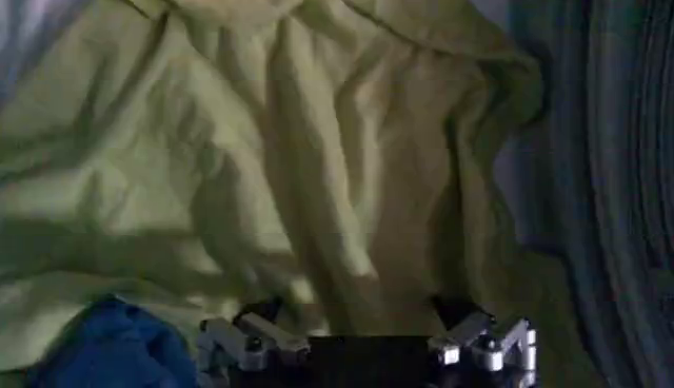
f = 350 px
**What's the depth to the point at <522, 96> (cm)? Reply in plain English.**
From the lens, the point at <522, 96> is about 23.6 centimeters away.

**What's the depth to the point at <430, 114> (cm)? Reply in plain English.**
From the lens, the point at <430, 114> is about 22.8 centimeters away.

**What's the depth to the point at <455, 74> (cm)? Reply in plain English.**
From the lens, the point at <455, 74> is about 23.0 centimeters away.

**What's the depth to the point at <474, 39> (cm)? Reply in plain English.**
From the lens, the point at <474, 39> is about 22.7 centimeters away.

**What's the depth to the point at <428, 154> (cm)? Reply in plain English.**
From the lens, the point at <428, 154> is about 22.6 centimeters away.

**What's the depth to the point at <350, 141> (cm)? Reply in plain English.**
From the lens, the point at <350, 141> is about 21.7 centimeters away.

